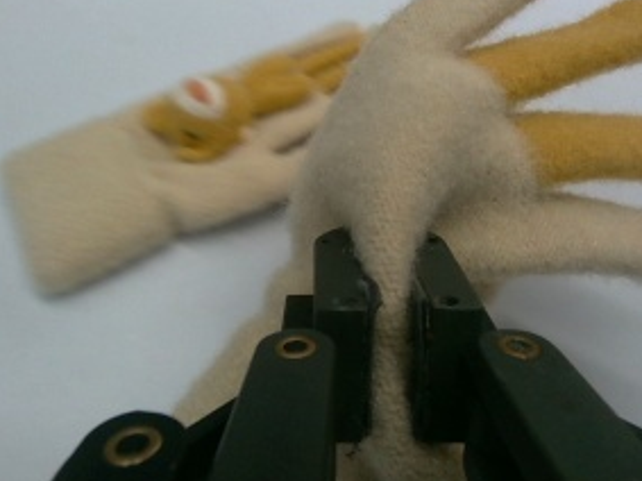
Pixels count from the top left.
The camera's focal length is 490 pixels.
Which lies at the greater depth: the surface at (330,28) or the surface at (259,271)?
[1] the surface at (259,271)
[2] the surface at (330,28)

[2]

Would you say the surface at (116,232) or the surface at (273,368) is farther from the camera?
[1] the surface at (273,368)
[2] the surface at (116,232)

[2]

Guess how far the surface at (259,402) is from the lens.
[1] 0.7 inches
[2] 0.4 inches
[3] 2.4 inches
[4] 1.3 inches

[3]

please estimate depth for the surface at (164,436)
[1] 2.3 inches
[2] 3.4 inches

[1]

